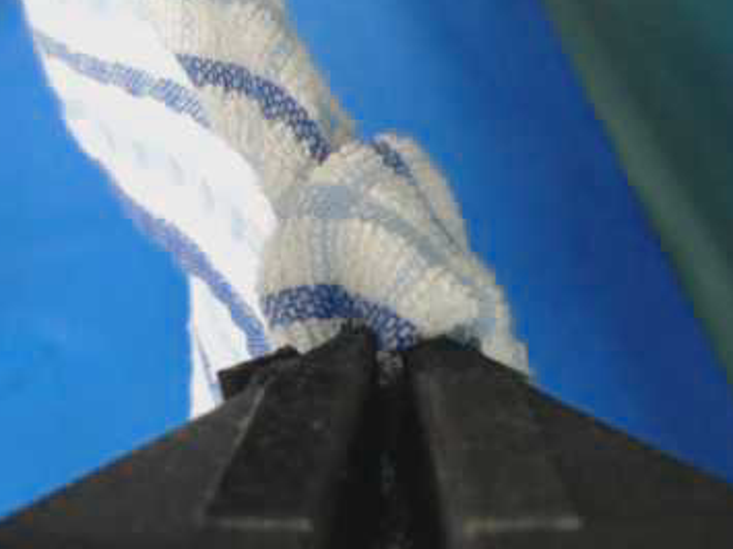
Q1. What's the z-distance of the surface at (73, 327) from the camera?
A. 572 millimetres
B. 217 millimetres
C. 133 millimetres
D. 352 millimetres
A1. A

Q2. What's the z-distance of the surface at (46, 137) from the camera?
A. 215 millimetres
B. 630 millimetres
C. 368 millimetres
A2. B

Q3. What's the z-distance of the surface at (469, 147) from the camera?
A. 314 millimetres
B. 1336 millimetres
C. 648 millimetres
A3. C

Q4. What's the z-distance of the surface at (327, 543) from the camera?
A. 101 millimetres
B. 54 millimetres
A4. A

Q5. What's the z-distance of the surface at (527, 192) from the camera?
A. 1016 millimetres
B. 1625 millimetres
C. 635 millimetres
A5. C

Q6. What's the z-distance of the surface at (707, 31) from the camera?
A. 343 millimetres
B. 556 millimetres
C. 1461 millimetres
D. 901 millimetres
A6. B

